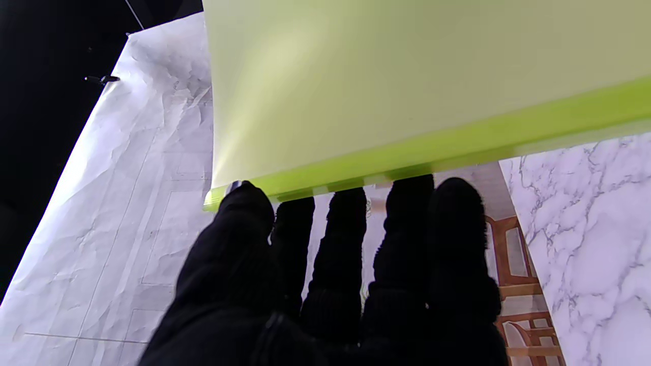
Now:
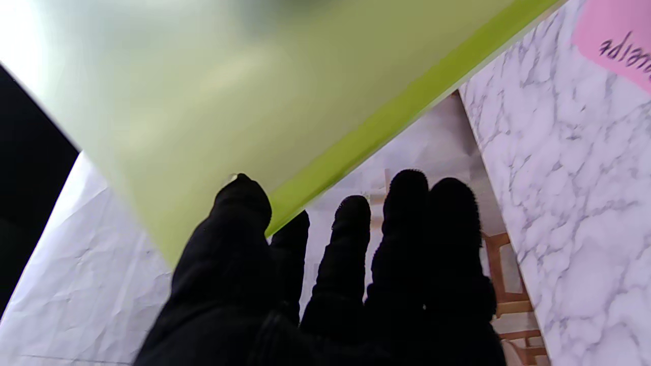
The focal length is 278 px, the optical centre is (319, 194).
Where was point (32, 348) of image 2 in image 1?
[35, 326]
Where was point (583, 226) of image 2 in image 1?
[598, 203]
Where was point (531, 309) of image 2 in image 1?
[537, 291]
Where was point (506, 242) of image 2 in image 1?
[514, 225]
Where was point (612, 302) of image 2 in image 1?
[626, 276]
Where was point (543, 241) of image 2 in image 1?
[555, 220]
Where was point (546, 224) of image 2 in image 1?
[558, 203]
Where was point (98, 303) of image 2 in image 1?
[102, 282]
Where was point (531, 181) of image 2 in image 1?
[543, 161]
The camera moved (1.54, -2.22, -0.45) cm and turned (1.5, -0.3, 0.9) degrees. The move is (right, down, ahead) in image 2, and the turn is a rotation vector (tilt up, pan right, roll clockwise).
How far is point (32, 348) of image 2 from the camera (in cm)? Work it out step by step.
In image 1: (35, 326)
Lens distortion: too large to triangulate
Depth by eye ≈ 56.7 cm
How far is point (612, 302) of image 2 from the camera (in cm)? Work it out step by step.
In image 1: (626, 276)
Lens distortion: too large to triangulate
Depth by eye ≈ 25.9 cm
